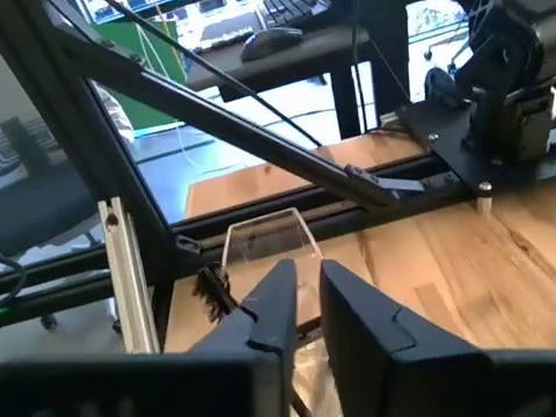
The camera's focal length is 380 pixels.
<question>please estimate depth for the black frame rail at (227, 124)
Use metres.</question>
<answer>0.291</answer>
<question>If I'm looking through this camera, how far away is the brush tuft at (210, 291), in metres?</question>
<answer>0.342</answer>
<question>Along the viewing direction, how far away is the spot at (152, 216), in metres?</question>
<answer>0.322</answer>
<question>depth of the spot at (503, 271)
Use metres.</question>
<answer>0.286</answer>
